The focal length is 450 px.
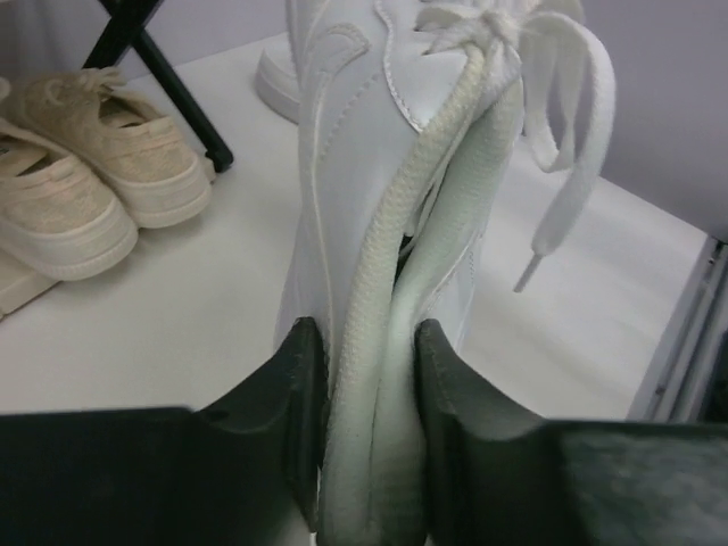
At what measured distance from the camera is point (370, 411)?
0.335 ft

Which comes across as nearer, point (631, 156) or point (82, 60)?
point (82, 60)

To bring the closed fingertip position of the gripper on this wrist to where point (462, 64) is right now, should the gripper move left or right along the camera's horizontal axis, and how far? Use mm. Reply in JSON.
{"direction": "right", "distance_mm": 22}

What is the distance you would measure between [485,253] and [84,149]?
1.266 ft

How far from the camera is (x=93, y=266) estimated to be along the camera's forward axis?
34.4 centimetres

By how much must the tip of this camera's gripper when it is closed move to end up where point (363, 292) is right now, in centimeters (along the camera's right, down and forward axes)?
(-0.2, -1.5, -4.2)

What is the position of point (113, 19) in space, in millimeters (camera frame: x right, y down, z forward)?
(-253, -250, 432)

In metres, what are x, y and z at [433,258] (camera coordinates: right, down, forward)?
(0.017, -0.004, 0.119)

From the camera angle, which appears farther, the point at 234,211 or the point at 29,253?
the point at 234,211

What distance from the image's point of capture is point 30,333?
34.6 centimetres

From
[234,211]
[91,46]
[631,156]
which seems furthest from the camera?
[631,156]

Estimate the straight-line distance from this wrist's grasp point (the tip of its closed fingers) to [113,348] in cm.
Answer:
28.8

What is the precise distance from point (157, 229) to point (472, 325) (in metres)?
0.318

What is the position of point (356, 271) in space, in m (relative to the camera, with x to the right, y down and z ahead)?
(-0.003, -0.001, 0.110)

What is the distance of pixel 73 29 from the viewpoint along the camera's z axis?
511 mm

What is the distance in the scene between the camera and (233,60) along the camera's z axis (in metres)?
0.664

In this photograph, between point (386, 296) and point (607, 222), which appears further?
point (607, 222)

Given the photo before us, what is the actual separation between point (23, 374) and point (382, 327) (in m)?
0.345

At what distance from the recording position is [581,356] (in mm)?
408

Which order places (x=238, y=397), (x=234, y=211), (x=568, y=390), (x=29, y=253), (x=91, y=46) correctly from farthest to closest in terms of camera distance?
(x=91, y=46) > (x=234, y=211) > (x=568, y=390) > (x=29, y=253) > (x=238, y=397)

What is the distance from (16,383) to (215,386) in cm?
14.1

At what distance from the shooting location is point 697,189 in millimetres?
589

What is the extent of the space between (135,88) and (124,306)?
0.363 meters

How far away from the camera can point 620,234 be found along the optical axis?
53.0 centimetres

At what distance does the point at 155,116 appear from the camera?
38.3 cm

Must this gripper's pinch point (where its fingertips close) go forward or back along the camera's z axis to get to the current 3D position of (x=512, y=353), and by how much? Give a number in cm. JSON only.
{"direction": "forward", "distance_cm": 25.1}

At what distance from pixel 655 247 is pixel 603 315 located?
0.497 ft
